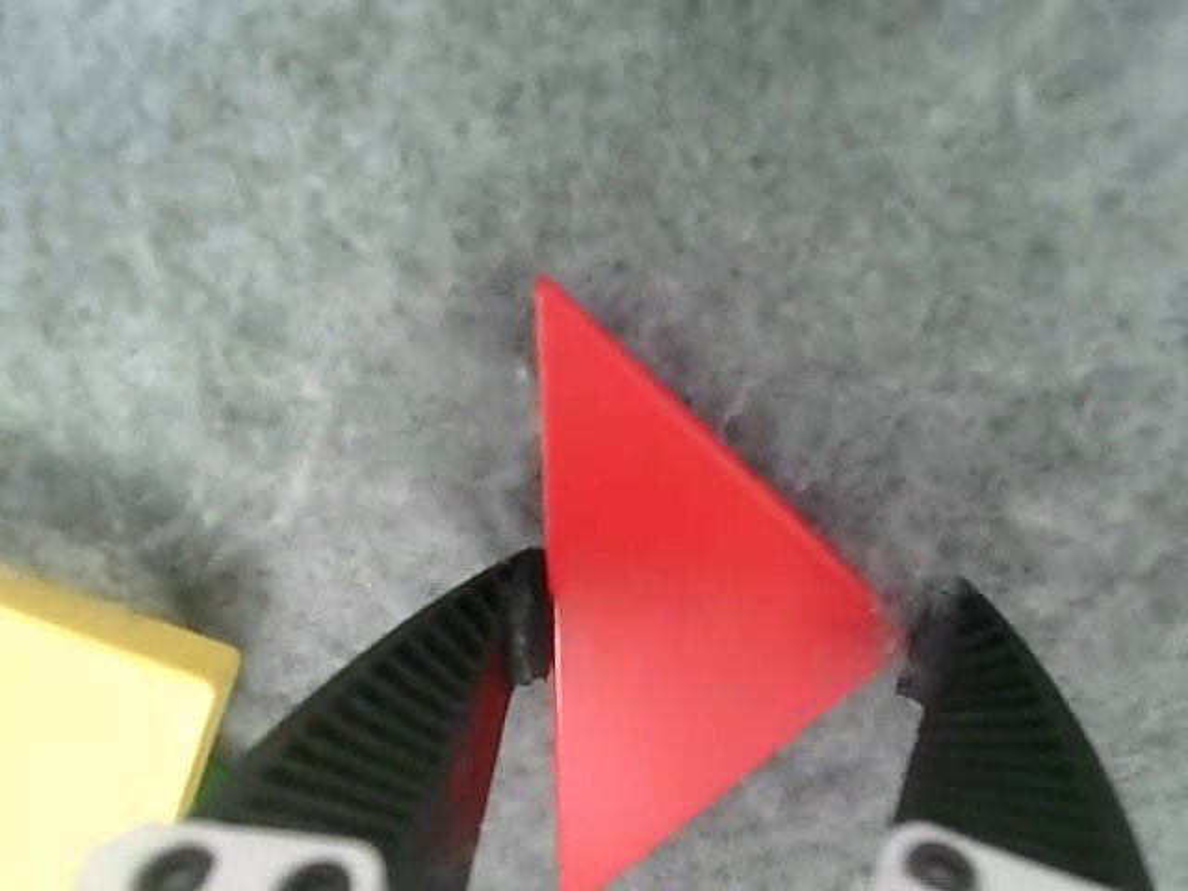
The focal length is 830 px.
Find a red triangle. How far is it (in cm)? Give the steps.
Location: (715, 626)
Endpoints: (549, 586), (852, 573)
Size in the image = sqrt((852 - 549)^2 + (586 - 573)^2) = 303 px
Physical size ≈ 3.9 cm
Distance from the camera = focal length * physical size / size in the image = 830 * 3.9 / 303 = 10.7 cm
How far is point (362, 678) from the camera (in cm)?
9.5
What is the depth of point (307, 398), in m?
0.114
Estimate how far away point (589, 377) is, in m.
0.100
